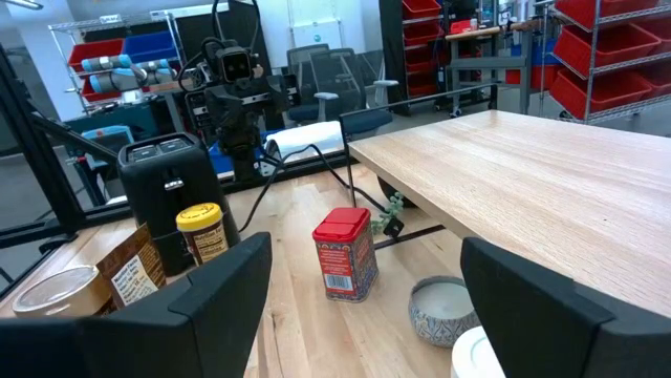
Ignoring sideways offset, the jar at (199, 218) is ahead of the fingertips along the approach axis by 236 millimetres.
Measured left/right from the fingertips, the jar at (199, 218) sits 159 millimetres to the left.
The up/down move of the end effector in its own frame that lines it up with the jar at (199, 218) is 101 millimetres down.
